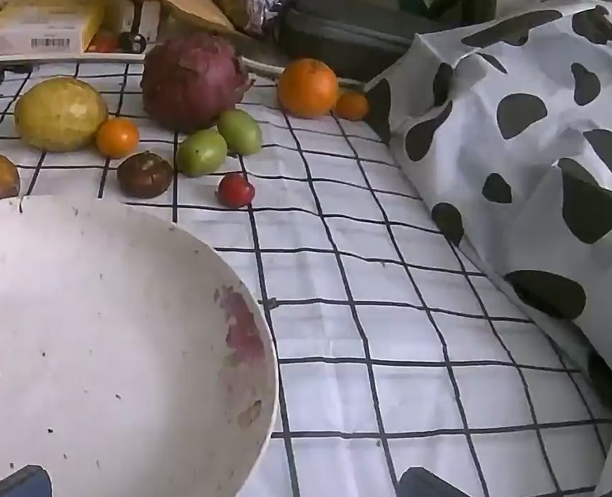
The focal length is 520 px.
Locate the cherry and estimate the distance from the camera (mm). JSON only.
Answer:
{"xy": [236, 189], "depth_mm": 325}

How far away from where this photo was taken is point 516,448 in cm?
24.1

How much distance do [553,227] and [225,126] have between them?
236mm

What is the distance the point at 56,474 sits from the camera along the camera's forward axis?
16.9 cm

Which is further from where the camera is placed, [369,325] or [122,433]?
[369,325]

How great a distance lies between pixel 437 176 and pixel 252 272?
0.173 meters

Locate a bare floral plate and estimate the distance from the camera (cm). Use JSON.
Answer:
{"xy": [36, 346], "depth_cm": 21.0}

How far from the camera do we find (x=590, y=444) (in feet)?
0.837

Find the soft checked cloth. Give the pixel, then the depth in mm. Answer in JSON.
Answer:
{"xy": [374, 290], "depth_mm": 299}

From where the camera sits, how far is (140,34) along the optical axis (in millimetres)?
515

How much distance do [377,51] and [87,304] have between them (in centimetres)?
37.0

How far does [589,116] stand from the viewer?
0.411 m

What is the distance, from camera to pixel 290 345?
0.830 ft

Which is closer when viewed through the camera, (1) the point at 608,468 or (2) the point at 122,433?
(2) the point at 122,433

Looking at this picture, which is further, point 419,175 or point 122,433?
point 419,175

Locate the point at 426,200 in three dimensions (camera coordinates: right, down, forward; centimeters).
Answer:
(9.0, -3.7, 38.8)

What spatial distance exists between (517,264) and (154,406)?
0.249 meters

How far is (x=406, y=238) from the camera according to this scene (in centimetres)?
35.1

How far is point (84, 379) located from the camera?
204 mm

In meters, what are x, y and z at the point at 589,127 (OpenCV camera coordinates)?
(0.246, -0.113, 0.404)
